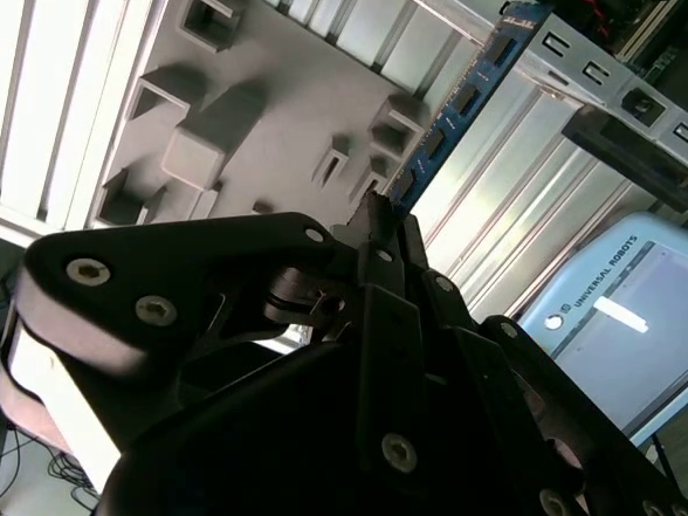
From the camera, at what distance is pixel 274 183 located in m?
0.393

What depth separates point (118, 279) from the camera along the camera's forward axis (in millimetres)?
76

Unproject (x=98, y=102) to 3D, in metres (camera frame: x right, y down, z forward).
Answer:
(-0.194, -0.123, 0.367)

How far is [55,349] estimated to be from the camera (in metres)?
0.071

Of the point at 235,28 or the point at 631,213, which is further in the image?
the point at 631,213

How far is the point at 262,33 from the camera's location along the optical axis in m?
0.335

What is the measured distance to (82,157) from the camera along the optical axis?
39.2 centimetres

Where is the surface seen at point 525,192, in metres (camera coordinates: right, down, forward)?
(0.158, -0.057, 0.399)

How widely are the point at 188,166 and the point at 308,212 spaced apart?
0.172 meters

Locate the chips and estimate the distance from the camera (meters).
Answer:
(462, 100), 0.149 meters

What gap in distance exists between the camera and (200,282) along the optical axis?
0.083m

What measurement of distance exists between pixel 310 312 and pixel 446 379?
0.119ft

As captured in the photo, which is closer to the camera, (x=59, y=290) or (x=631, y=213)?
(x=59, y=290)

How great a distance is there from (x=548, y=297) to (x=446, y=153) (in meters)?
0.314

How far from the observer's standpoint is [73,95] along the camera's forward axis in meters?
0.365

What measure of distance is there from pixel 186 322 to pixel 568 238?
16.43 inches

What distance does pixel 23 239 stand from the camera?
433mm

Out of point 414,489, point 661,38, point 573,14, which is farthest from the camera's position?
point 661,38
